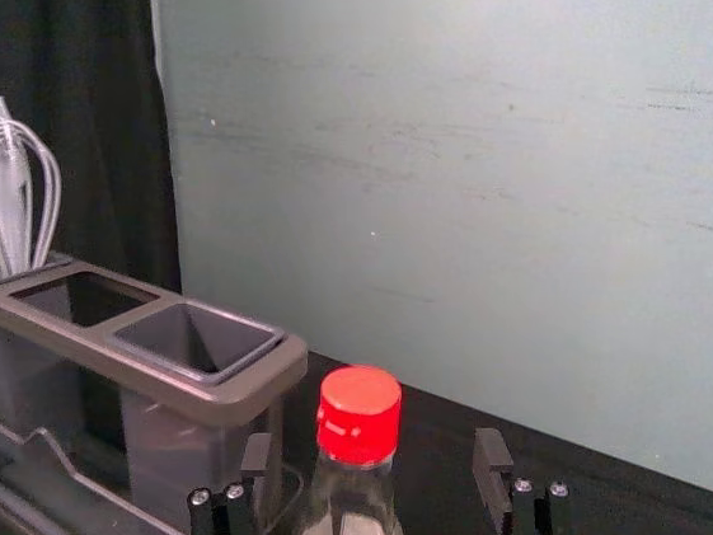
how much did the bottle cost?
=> can't tell from the photo
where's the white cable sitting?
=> The white cable is in the far-left compartment of the grey holder.
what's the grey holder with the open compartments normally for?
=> holding and organising small items
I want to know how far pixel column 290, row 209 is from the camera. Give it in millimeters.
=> Approx. 846 mm.
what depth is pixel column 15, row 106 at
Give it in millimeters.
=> Approx. 749 mm.
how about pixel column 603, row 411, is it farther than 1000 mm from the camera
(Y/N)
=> N.
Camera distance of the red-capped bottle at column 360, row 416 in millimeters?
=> Approx. 164 mm.
